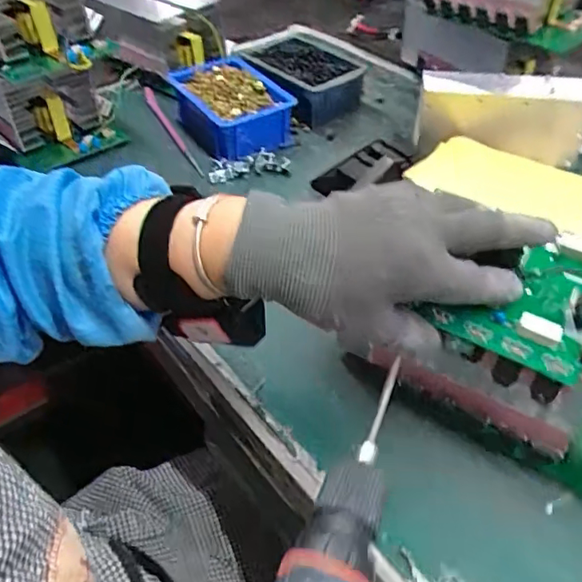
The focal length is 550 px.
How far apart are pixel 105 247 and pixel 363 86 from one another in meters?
0.473

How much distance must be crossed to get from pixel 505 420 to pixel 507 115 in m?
0.356

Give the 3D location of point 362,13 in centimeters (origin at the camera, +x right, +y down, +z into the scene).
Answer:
(10.2, -39.4, 78.4)

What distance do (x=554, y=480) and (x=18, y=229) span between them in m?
0.370

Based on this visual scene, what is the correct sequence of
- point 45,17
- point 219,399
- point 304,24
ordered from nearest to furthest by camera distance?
point 219,399
point 45,17
point 304,24

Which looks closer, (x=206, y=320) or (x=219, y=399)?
(x=206, y=320)

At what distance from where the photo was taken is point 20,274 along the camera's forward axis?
13.03 inches

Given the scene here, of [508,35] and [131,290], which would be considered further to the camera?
[508,35]

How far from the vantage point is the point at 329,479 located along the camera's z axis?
0.266 m

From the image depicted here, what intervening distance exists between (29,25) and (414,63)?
470 millimetres

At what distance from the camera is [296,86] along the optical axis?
63.0 centimetres

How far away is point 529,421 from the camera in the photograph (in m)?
0.355

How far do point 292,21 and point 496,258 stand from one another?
0.691m

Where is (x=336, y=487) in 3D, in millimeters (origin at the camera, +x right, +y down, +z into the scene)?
(21, 93, 260)

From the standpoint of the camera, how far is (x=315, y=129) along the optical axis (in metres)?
0.652

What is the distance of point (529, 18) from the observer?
612mm

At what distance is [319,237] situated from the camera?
305 millimetres

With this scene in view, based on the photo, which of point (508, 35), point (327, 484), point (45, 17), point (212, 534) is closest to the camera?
point (327, 484)

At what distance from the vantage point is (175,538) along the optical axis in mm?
475

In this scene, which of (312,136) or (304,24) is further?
(304,24)

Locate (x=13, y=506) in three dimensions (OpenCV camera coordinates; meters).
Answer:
(-0.133, 0.103, 0.264)

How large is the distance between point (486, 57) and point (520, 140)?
11.9 cm

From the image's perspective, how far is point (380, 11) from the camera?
0.775 meters
